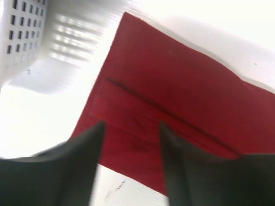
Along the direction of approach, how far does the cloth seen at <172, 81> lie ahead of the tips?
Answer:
5.9 cm
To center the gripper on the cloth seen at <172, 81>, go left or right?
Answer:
Right
